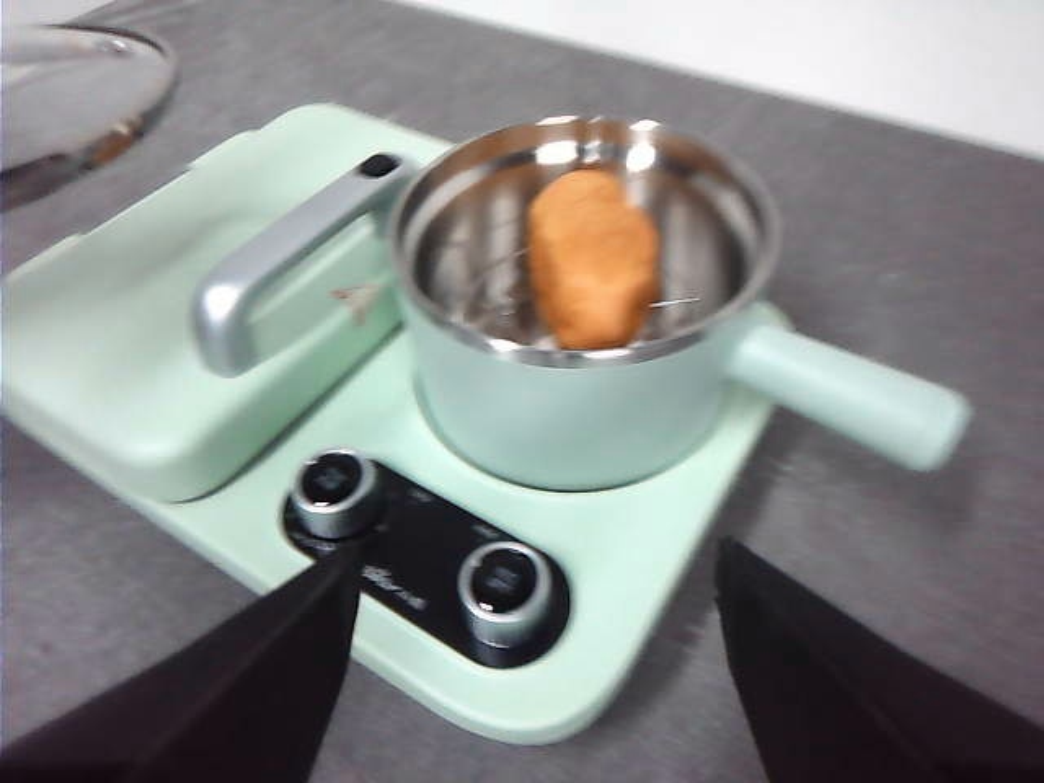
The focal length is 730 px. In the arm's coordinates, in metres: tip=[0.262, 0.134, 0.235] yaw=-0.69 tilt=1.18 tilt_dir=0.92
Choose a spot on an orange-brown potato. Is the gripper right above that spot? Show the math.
Orange-brown potato: at (591, 258)
Going straight down, the gripper lands: below the image
Offset right in the image ≈ 0.016 m
Offset up in the image ≈ 0.180 m
Image right, in the arm's axes = (cos(yaw), sin(yaw)) = (cos(-0.69), sin(-0.69)) = (0.771, -0.637)
Image up, in the arm's axes = (-sin(yaw), cos(yaw)) = (0.637, 0.771)
Move = offset right * image right + offset up * image up = 0.016 * (0.771, -0.637) + 0.180 * (0.637, 0.771) = (0.127, 0.129) m
Target = tip + move = (0.262, 0.134) + (0.127, 0.129) = (0.389, 0.263) m
Length of the move = sqrt(0.127^2 + 0.129^2) = 0.181 m
Lined up (within 0.02 m)? 0.181 >= 0.02, so no
